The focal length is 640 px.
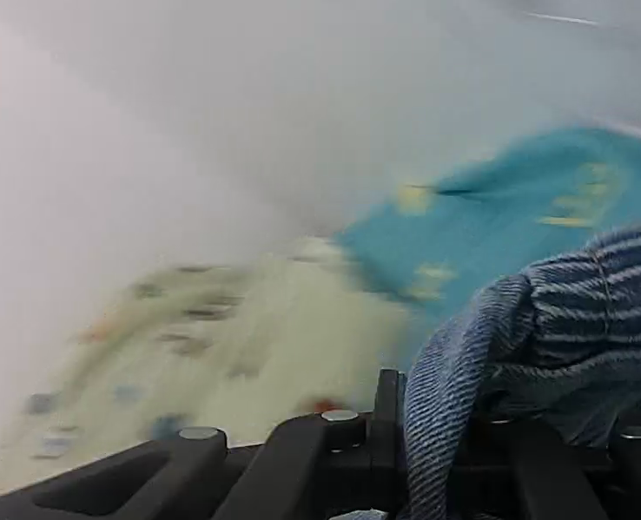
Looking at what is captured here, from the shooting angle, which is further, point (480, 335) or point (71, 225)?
point (71, 225)

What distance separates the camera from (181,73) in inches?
33.34

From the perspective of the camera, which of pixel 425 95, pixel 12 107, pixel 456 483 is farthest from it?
pixel 12 107

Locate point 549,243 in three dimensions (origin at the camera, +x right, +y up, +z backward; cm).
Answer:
(15.5, 1.1, -42.2)

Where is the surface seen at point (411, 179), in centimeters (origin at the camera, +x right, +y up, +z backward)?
(10.7, 9.6, -76.2)

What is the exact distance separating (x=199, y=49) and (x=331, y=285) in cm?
35.5

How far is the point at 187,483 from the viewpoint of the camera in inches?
3.08

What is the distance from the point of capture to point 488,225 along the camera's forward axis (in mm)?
547

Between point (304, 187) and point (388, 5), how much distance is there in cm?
58.2

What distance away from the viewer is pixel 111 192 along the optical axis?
120.4 centimetres

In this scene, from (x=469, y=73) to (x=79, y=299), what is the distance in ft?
3.053

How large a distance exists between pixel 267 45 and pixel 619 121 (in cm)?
36.3

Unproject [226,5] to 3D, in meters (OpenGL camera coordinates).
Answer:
(-0.097, 0.245, -0.596)

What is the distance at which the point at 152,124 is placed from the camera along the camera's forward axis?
1.194 metres

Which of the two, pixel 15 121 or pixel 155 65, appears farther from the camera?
pixel 15 121

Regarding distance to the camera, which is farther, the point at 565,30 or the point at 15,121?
the point at 15,121

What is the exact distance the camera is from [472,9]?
40.7cm

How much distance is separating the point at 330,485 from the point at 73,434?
807mm

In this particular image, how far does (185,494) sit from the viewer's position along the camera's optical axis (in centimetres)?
7.7

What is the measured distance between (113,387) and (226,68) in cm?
45.7

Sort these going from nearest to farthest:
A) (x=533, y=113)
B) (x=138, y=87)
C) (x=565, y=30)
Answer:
(x=565, y=30), (x=533, y=113), (x=138, y=87)

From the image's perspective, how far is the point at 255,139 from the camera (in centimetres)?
94.2

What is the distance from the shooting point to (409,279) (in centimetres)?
63.2
